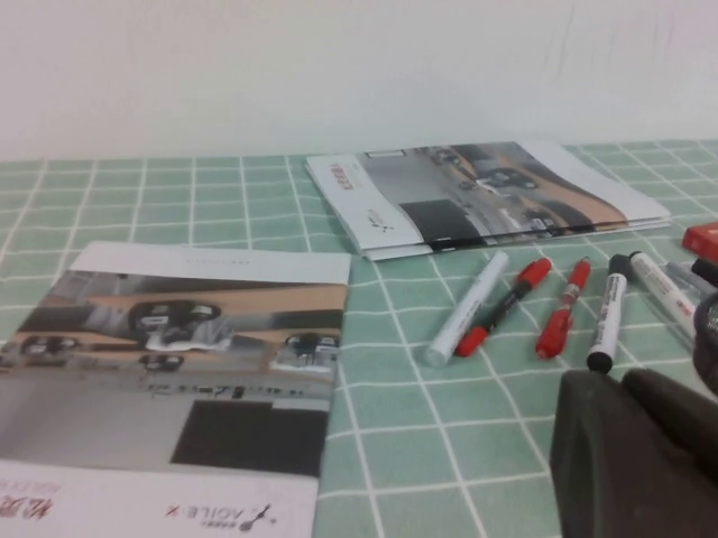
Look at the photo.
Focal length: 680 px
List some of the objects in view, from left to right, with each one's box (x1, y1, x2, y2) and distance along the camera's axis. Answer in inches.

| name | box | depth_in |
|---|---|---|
| white marker | [424, 251, 508, 368] | 16.9 |
| red pen | [455, 258, 552, 356] | 20.6 |
| red pen | [535, 257, 591, 359] | 17.7 |
| white and black marker | [587, 254, 630, 373] | 16.9 |
| white marker | [630, 252, 696, 340] | 19.2 |
| white marker | [664, 261, 718, 298] | 21.3 |
| red box | [682, 222, 718, 263] | 22.4 |

